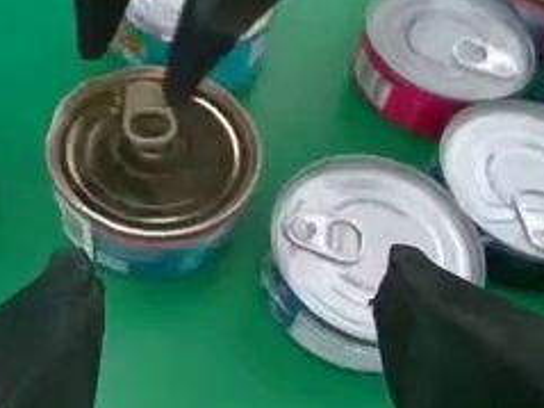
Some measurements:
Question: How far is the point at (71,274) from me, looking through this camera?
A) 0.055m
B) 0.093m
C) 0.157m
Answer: B

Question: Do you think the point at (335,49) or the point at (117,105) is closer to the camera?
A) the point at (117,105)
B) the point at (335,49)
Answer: A

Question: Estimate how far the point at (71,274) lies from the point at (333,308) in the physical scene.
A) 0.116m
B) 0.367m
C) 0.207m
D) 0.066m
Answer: C

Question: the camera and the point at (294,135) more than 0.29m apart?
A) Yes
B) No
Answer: A

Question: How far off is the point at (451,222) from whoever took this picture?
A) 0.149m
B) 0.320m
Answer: B

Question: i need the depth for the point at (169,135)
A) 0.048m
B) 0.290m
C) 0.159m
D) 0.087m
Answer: B

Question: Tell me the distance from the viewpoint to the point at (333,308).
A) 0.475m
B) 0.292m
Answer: B

